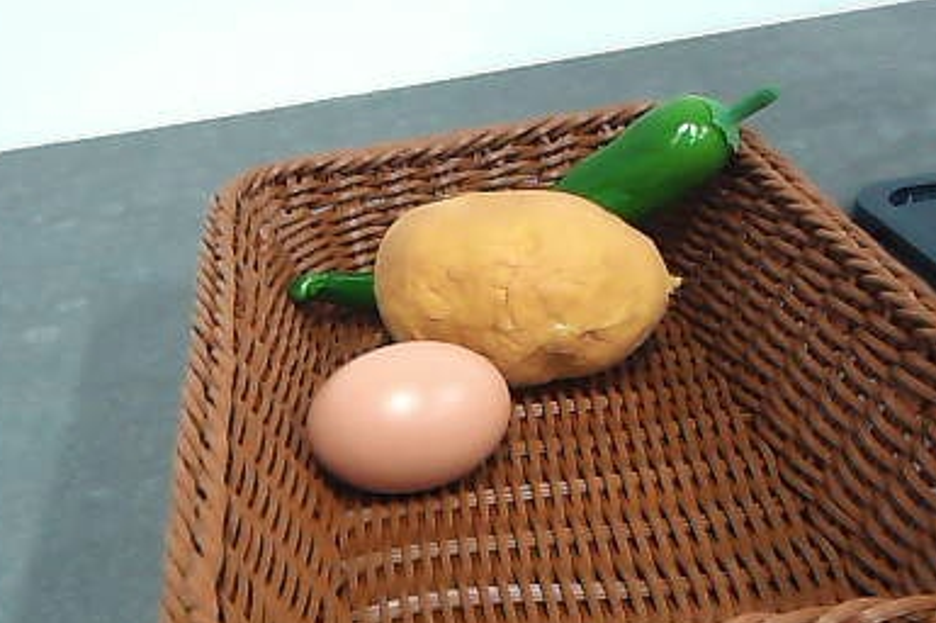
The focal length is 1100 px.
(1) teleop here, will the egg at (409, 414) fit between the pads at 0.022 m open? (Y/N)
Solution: N
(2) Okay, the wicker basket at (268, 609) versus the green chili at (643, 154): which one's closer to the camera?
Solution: Between the wicker basket at (268, 609) and the green chili at (643, 154), the one more in the foreground is the wicker basket.
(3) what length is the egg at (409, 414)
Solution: The estimated length of the egg at (409, 414) is 0.060 m.
